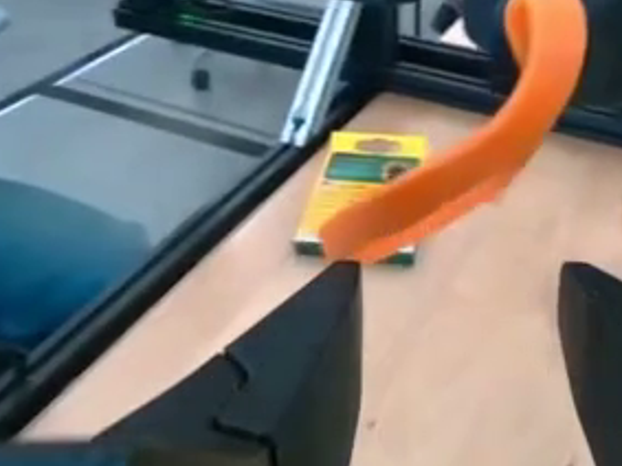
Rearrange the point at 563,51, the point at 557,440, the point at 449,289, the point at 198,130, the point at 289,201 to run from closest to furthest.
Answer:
the point at 563,51 < the point at 557,440 < the point at 449,289 < the point at 289,201 < the point at 198,130

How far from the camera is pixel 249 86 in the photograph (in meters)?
2.303

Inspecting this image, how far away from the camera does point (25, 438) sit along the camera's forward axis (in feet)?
1.155

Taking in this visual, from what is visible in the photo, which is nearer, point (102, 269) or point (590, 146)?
point (590, 146)

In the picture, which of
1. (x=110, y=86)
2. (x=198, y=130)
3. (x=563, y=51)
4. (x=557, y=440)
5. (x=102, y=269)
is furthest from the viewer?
(x=110, y=86)

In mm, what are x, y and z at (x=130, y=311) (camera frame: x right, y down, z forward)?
(-96, 42, 410)

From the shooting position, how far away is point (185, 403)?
6.6 centimetres

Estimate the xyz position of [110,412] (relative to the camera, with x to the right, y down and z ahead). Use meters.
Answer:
(-0.092, 0.084, 0.360)

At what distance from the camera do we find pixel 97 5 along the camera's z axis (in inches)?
111.07

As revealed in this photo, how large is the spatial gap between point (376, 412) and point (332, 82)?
0.916 ft

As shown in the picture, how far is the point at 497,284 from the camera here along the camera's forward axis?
404 millimetres

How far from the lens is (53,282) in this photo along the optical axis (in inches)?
30.94

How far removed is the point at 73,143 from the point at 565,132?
1.787m

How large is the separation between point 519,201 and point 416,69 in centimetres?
17.9

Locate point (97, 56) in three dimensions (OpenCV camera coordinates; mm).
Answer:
(-722, -611, 2517)

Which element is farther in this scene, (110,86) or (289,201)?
(110,86)

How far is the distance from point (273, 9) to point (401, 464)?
0.483 m

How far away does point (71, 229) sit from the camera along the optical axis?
31.97 inches

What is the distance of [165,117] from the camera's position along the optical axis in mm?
2171

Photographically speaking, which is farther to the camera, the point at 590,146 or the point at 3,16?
the point at 3,16

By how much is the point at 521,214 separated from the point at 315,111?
17.5 centimetres

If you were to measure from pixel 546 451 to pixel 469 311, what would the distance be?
92 millimetres

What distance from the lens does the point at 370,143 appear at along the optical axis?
505 mm
